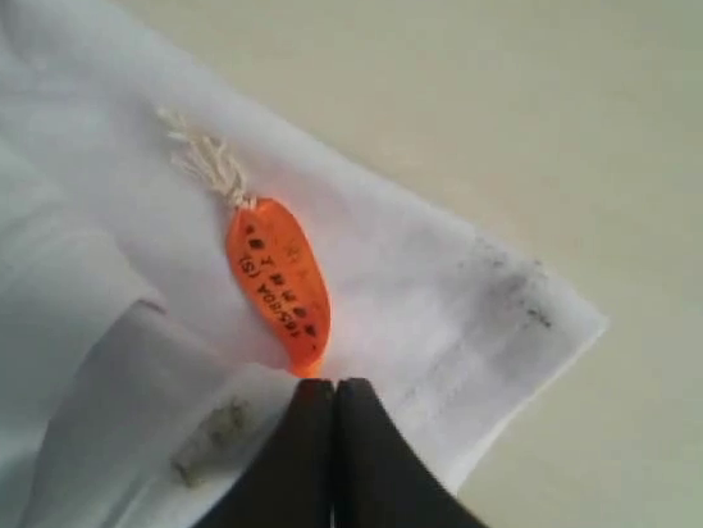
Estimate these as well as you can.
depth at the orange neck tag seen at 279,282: 150 millimeters.
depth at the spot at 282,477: 82 millimeters.
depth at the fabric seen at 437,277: 156 millimeters.
